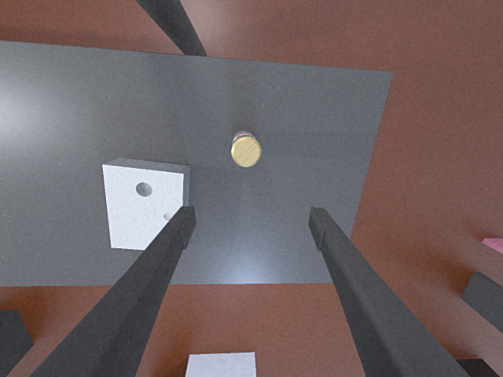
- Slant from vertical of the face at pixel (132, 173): 90°
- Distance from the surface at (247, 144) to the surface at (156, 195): 23.6 centimeters
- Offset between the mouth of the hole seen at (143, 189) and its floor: 2.2 centimeters
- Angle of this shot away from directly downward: 21°
